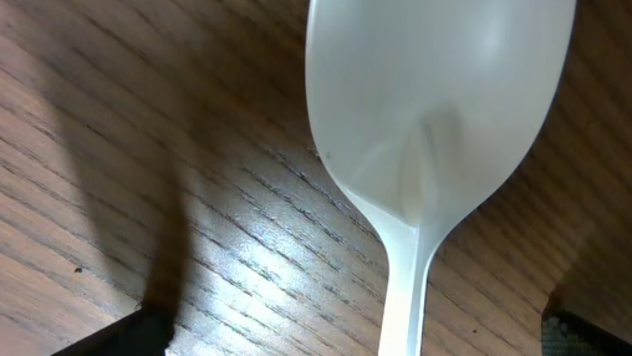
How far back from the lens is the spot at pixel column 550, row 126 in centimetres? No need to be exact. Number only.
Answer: 7
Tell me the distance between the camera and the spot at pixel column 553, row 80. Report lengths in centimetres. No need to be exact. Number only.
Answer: 7
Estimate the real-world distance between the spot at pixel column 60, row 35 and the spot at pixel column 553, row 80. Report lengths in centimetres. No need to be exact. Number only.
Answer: 8
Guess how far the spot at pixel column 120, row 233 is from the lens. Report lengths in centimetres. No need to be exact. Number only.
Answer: 9
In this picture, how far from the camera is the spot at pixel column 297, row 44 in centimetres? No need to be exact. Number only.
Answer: 7
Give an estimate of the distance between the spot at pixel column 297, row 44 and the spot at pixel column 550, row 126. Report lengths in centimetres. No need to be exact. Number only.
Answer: 5
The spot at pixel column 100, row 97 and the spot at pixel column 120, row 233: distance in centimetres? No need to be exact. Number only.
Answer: 3
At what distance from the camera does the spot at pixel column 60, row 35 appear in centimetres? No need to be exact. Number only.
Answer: 7
